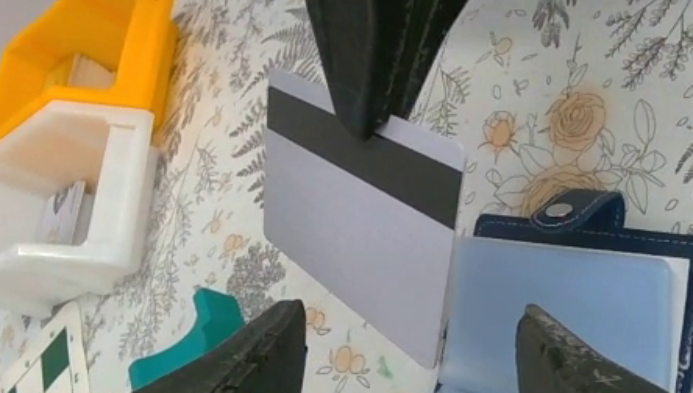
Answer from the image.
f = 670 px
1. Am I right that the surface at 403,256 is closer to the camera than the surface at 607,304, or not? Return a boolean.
true
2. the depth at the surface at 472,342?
263 mm
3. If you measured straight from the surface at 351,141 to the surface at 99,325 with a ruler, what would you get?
399 mm
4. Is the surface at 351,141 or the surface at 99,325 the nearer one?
the surface at 351,141
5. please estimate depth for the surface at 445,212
138 mm
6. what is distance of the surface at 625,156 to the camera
262 mm
